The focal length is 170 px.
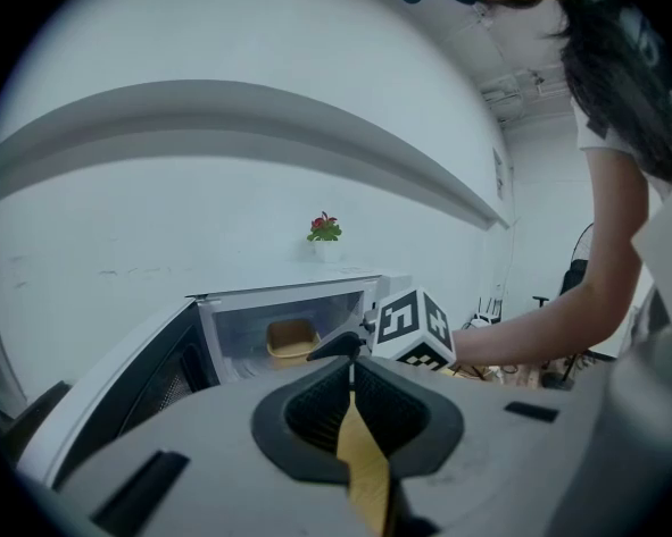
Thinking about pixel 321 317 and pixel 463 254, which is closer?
pixel 321 317

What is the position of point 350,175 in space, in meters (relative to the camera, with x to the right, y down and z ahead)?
(0.058, -0.393, 0.666)

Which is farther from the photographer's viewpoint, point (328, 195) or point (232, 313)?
point (328, 195)

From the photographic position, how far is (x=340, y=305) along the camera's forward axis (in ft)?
1.482

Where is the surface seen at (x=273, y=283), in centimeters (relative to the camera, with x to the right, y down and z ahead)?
(-10.0, 2.4, 26.8)

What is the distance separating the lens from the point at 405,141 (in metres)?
0.573

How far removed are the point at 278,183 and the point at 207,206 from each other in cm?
24.0

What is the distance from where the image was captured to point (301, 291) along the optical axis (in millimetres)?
281

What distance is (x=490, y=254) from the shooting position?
1654mm

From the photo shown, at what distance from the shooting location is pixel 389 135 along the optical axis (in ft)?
1.790

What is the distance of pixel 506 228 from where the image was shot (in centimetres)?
171.8

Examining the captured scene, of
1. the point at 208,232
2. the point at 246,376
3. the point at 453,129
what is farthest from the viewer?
the point at 453,129

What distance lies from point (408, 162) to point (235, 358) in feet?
3.385

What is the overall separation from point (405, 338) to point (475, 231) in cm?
182.2

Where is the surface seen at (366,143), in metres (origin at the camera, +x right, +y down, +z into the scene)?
(0.122, -0.529, 0.621)

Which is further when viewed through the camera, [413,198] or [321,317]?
[413,198]

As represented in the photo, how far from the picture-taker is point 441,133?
0.699 meters

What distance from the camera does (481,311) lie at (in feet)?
5.596

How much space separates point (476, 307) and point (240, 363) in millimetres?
2299

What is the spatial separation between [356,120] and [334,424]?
2.398 ft

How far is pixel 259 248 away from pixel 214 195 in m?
0.224

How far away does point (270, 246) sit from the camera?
0.563 meters

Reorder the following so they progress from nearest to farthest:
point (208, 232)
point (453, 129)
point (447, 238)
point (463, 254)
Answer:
point (208, 232) → point (453, 129) → point (447, 238) → point (463, 254)
